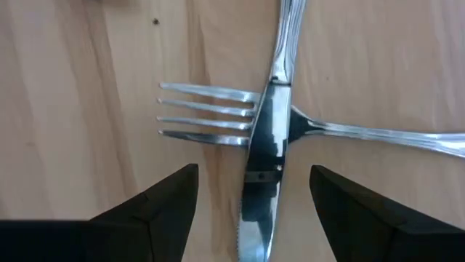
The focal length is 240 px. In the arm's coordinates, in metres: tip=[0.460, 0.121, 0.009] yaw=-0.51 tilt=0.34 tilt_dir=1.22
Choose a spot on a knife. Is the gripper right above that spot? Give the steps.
Knife: at (263, 152)
Going straight down, the gripper lands at: (255, 169)
Offset right in the image ≈ 0.004 m
Offset up in the image ≈ 0.008 m
Image right, in the arm's axes = (cos(yaw), sin(yaw)) = (cos(-0.51), sin(-0.51)) = (0.873, -0.488)
Image up, in the arm's axes = (-sin(yaw), cos(yaw)) = (0.488, 0.873)
Move = offset right × image right + offset up × image up = 0.004 × (0.873, -0.488) + 0.008 × (0.488, 0.873) = (0.007, 0.005) m
Target = tip + move = (0.460, 0.121) + (0.007, 0.005) = (0.467, 0.126) m
Length of the move = √(0.007² + 0.005²) = 0.009 m
Lined up (within 0.02 m)? 0.009 < 0.02, so yes
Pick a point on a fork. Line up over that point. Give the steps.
Fork: at (243, 95)
Going straight down, the gripper lands at: (255, 169)
Offset right in the image ≈ -0.007 m
Offset up in the image ≈ 0.036 m
Image right, in the arm's axes = (cos(yaw), sin(yaw)) = (cos(-0.51), sin(-0.51)) = (0.873, -0.488)
Image up, in the arm's axes = (-sin(yaw), cos(yaw)) = (0.488, 0.873)
Move = offset right × image right + offset up × image up = -0.007 × (0.873, -0.488) + 0.036 × (0.488, 0.873) = (0.011, 0.035) m
Target = tip + move = (0.460, 0.121) + (0.011, 0.035) = (0.471, 0.156) m
Length of the move = √(0.011² + 0.035²) = 0.037 m
Already lined up (within 0.02 m)? 0.037 ≥ 0.02, so no
